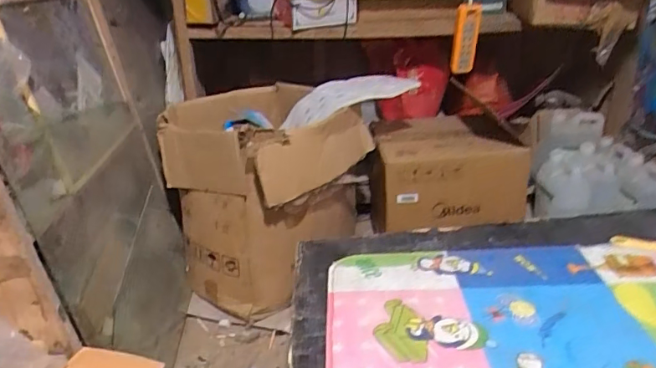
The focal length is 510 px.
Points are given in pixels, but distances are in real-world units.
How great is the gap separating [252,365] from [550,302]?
61.1 centimetres

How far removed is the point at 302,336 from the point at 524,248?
1.407 ft

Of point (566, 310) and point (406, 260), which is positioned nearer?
point (566, 310)

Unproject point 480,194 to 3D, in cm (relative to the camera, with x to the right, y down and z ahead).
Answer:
(36.4, 2.5, 120.5)

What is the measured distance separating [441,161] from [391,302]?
501 mm

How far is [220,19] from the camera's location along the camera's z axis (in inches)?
49.39

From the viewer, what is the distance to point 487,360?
65.2 cm

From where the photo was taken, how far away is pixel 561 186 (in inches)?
53.86

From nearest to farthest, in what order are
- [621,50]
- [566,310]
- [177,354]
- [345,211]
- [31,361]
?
[31,361] < [566,310] < [177,354] < [345,211] < [621,50]

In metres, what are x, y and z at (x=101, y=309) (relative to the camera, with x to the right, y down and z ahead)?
(-0.394, 0.219, 0.881)

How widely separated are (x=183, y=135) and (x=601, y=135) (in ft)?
3.81

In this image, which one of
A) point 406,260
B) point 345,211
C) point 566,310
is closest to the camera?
point 566,310

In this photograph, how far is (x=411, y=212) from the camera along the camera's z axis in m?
1.24

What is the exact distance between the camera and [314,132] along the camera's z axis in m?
1.06

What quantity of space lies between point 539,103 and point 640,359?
1.07 meters

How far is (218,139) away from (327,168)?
0.778ft

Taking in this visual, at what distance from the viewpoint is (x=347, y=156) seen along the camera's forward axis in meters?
1.13

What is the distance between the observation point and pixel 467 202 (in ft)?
4.00

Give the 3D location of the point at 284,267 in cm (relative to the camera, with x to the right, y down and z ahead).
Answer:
(-10.1, 19.5, 118.2)

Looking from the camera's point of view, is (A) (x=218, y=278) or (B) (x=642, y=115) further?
(B) (x=642, y=115)

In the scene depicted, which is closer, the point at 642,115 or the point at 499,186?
the point at 499,186

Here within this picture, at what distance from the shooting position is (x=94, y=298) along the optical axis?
87.1 centimetres

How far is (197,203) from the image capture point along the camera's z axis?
3.805 ft
